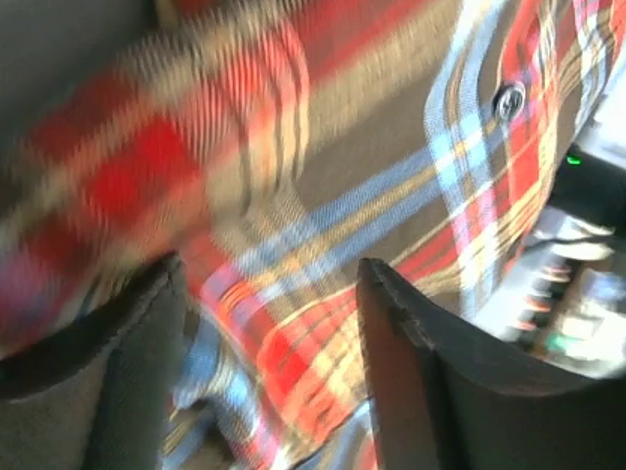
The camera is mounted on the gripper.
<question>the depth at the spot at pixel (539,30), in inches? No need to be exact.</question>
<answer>8 in</answer>
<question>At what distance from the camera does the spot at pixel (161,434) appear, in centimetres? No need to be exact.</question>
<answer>12 cm</answer>
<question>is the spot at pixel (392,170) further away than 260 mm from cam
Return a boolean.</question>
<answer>false</answer>
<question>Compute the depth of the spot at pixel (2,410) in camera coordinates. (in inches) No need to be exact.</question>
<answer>2 in</answer>
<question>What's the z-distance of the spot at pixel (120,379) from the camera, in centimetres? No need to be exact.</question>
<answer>9 cm</answer>
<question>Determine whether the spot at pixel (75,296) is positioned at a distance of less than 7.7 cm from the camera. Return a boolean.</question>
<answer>false</answer>
